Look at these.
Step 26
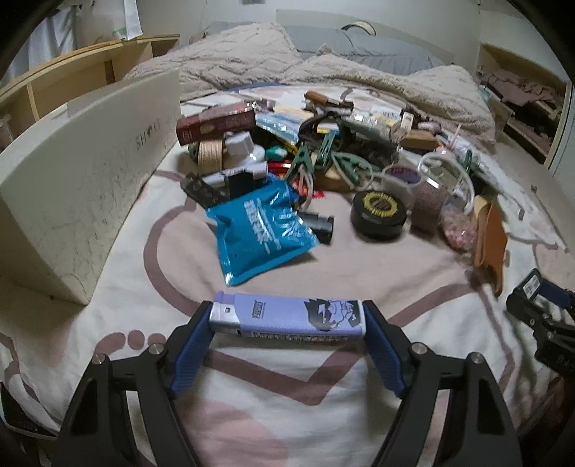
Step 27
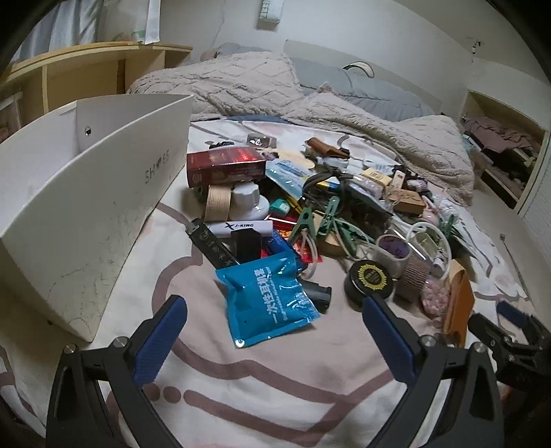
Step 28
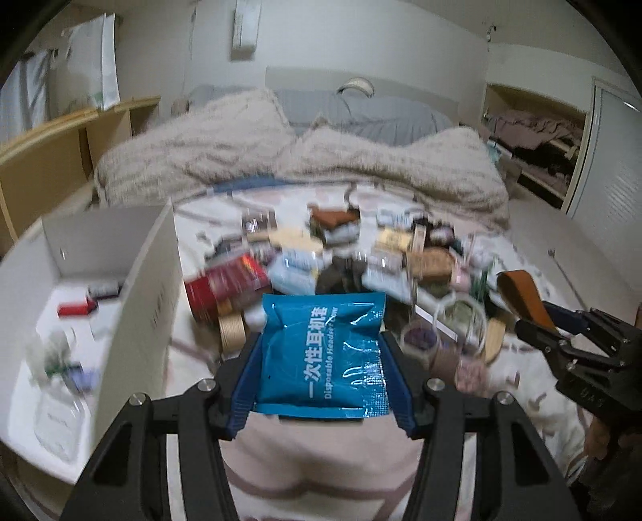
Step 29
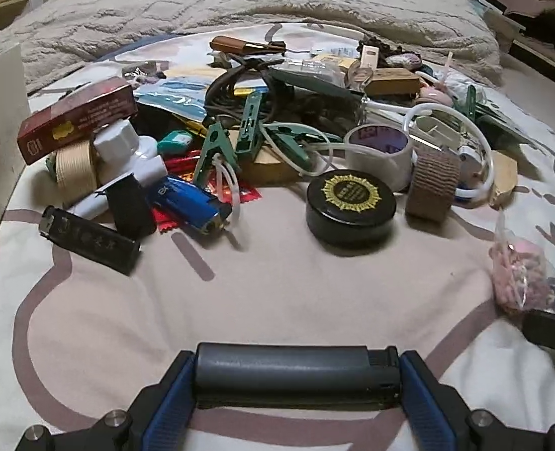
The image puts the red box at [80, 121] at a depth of 0.169 m.
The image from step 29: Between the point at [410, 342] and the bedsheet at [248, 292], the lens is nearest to the point at [410, 342].
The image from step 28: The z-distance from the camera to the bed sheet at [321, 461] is 0.164 m.
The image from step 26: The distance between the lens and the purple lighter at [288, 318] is 0.100 m.
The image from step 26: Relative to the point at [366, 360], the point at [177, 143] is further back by 0.172 m.
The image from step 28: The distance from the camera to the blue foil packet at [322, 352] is 0.104 m.
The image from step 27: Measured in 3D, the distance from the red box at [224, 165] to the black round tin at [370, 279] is 0.185 m.
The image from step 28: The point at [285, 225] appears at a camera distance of 0.452 m.
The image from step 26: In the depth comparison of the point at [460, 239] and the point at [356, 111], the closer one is the point at [460, 239].
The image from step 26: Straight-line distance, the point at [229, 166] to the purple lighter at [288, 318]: 0.181 m.
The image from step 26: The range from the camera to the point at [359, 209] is 0.167 m.
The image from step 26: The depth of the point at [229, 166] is 0.220 m.
